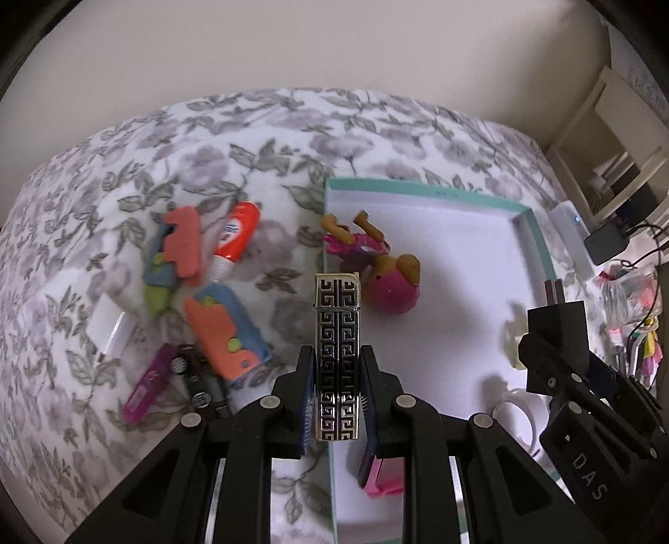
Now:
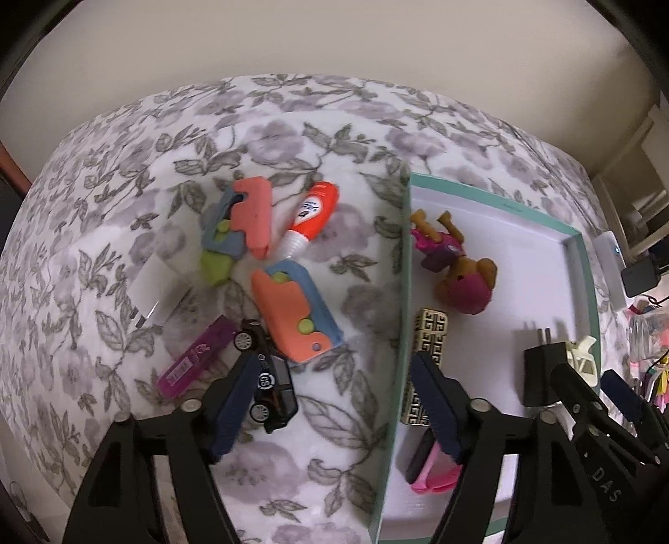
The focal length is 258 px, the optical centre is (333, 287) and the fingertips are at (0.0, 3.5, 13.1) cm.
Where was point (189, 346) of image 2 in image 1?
[142, 374]
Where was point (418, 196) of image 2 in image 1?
[338, 199]
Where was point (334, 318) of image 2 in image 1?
[262, 333]
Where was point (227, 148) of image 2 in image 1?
[162, 180]
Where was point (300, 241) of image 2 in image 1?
[225, 264]
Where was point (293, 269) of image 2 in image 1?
[219, 292]
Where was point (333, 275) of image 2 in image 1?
[260, 292]
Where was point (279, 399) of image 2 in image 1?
[216, 415]
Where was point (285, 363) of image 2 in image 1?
[220, 382]
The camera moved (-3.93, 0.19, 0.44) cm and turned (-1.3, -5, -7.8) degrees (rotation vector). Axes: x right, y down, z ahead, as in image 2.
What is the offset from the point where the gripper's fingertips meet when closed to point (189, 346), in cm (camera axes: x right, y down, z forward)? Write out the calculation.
Same point in image 1: (142, 374)
Lens distortion: too large to triangulate
Depth by eye ≈ 17.1 cm
Right of the camera ≈ -11.0 cm
Down from the camera ≈ 4.5 cm
Offset = (right, down, depth) − fingertips = (-11.0, 4.5, 17.1) − (0.0, 3.5, 13.1) = (-11.0, 1.0, 4.0) cm
Would closing now pinch that exact spot? no
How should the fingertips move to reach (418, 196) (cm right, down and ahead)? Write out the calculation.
Same point in image 1: (338, 199)
Lens distortion: too large to triangulate
Depth by eye ≈ 21.1 cm
Right of the camera ≈ 7.6 cm
Down from the camera ≈ -8.2 cm
Offset = (right, down, depth) − fingertips = (7.6, -8.2, 21.1) − (0.0, 3.5, 13.1) = (7.6, -11.7, 8.0) cm
Would closing now pinch that exact spot? no
